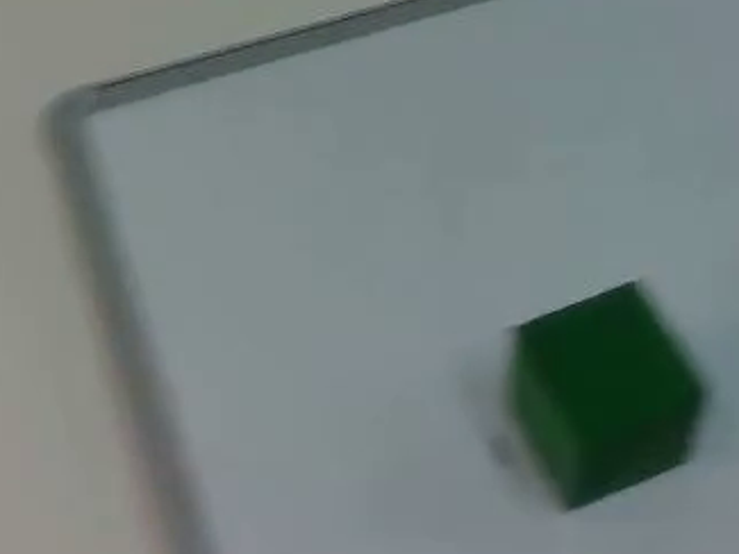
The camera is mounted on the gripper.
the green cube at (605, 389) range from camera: 456 mm
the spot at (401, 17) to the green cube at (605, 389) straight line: 251 mm
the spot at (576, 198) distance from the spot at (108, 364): 199 mm
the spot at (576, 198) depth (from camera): 571 mm
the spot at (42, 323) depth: 539 mm
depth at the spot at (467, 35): 632 mm
